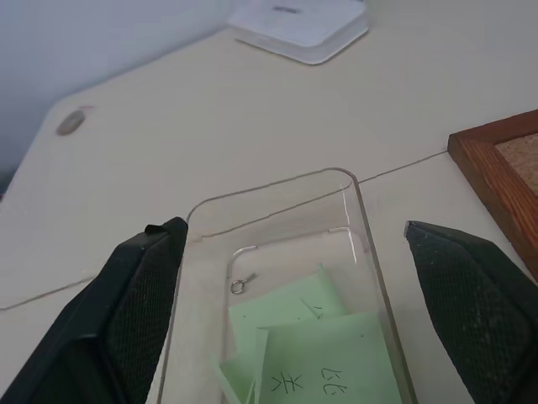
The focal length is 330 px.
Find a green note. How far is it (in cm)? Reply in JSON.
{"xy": [328, 361], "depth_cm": 15.7}
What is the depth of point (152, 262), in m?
0.076
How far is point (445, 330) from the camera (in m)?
0.081
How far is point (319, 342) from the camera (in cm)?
16.3
